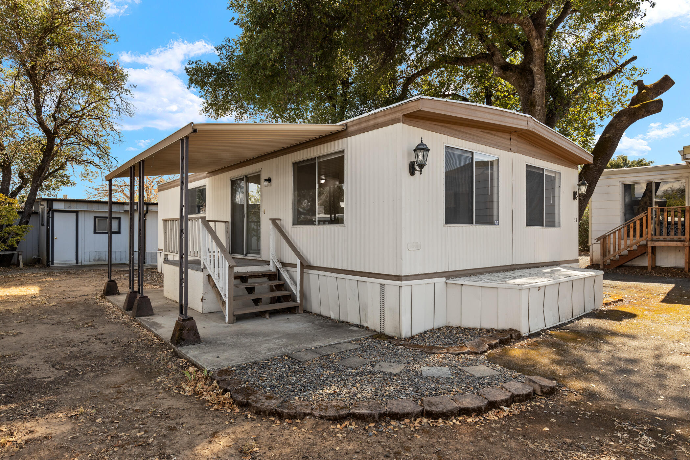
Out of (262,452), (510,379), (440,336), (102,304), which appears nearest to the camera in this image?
(262,452)

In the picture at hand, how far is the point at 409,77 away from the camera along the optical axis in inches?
454

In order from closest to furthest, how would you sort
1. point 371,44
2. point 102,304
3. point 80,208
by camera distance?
point 102,304
point 371,44
point 80,208

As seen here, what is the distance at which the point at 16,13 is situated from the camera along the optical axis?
13484 mm

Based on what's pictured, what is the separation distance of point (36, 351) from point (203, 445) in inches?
124

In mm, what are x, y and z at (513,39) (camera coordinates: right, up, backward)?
(3963, 4480, -9336)

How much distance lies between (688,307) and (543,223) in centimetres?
248

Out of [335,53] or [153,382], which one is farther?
[335,53]

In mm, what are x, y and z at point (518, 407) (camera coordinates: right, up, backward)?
(1250, -1281, -2867)

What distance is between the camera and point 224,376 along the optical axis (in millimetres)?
3271

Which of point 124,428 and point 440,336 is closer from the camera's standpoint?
point 124,428

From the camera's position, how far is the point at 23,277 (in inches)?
447

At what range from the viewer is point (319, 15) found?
1002 cm

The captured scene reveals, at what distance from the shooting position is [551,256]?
7.26 metres

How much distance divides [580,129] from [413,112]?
407 inches

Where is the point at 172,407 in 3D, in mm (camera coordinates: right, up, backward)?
(-1247, -1288, -2877)

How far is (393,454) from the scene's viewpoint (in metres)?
2.27

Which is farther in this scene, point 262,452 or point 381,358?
point 381,358

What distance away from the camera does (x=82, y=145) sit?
16.1 meters

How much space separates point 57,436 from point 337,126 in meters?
4.22

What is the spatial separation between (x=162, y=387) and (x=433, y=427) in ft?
7.20

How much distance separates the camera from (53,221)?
47.5 feet

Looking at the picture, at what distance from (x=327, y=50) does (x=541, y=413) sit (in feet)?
33.4
